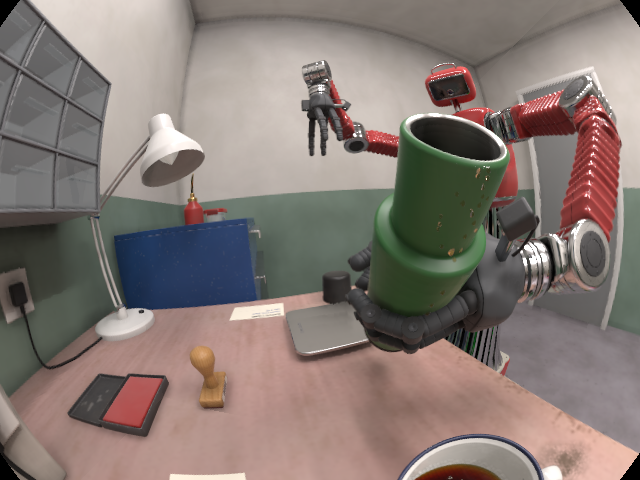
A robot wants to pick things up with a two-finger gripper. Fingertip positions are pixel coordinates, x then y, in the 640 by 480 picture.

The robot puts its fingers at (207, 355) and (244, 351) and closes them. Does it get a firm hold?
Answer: No

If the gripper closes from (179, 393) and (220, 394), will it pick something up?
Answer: No

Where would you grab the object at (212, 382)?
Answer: [[187, 368], [226, 366]]

